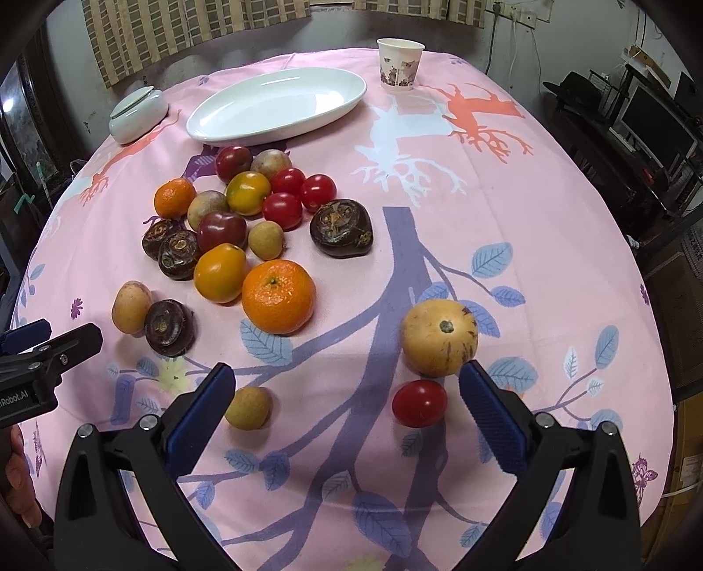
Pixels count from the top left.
- After a quarter turn clockwise of the image, which of the red tomato located at [318, 189] or the cherry tomato located at [418, 405] lies closer to the left edge?
- the cherry tomato
- Would light from a torch held at the cherry tomato located at [418, 405] have to travel right or left across the picture to reach the orange located at [279, 294]?
- left
- Of the two ends of the x-interval covering the orange located at [279, 294] and the cherry tomato located at [418, 405], which, right or left, is set by the cherry tomato located at [418, 405]?
- right
